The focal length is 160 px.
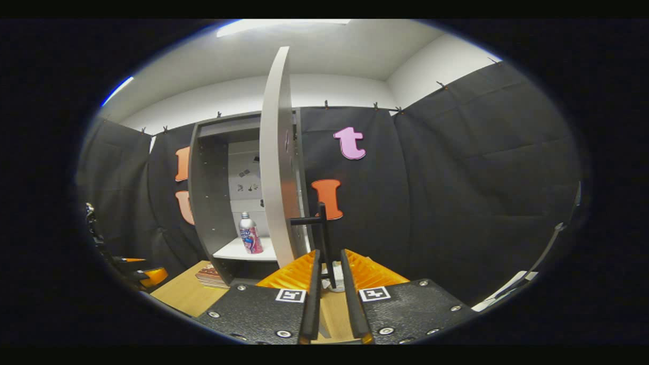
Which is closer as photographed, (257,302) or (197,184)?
(257,302)

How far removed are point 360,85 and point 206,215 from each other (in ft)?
4.88

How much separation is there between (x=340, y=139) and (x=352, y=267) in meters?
0.90

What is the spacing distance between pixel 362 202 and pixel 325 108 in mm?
716

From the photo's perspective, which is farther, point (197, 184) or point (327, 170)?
point (327, 170)

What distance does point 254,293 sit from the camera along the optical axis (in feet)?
0.19

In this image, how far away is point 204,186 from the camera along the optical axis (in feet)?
1.66

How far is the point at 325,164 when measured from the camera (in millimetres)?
911

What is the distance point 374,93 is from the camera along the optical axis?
1.11m

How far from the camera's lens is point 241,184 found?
795 millimetres

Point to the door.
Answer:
(277, 166)

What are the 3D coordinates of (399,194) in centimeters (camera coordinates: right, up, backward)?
(46.7, -7.7, -92.9)

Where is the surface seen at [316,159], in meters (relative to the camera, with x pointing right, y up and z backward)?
(-0.047, 0.149, -0.908)

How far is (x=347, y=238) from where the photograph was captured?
0.90m

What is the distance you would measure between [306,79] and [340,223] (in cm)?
128.2

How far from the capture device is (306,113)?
0.93 meters

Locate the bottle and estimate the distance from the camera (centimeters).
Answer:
(248, 240), 49.3 centimeters

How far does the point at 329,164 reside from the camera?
913 millimetres

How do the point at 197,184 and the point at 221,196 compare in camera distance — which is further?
the point at 221,196
